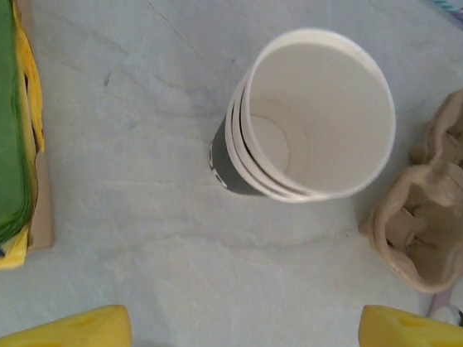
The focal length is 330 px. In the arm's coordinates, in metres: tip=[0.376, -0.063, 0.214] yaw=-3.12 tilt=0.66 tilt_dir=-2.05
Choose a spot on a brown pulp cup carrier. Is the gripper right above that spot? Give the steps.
Brown pulp cup carrier: at (437, 215)
Going straight down, the gripper lands at: (163, 266)
Gap right in the picture: about 0.268 m
Gap up in the picture: about 0.043 m
Picture right, in the arm's axes = (cos(yaw), sin(yaw)) = (cos(-3.12), sin(-3.12)) = (-1.000, -0.022)
Picture up, in the arm's axes = (-sin(yaw), cos(yaw)) = (0.022, -1.000)
Move = gap right * picture right + gap up * picture up = 0.268 * (-1.000, -0.022) + 0.043 * (0.022, -1.000) = (-0.267, -0.049) m
New position = tip + move = (0.376, -0.063) + (-0.267, -0.049) = (0.109, -0.112) m
Distance to move = sqrt((-0.267)^2 + (-0.049)^2) = 0.271 m
Lined up (within 0.02 m)? 0.271 >= 0.02, so no
